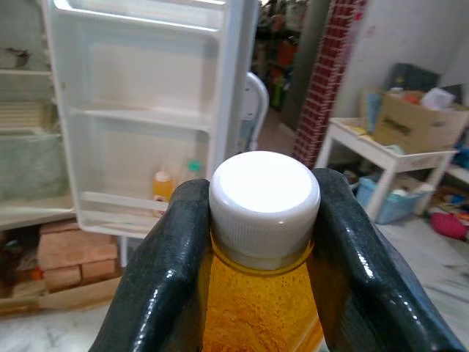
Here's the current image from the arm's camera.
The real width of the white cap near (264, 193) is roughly 25 mm.
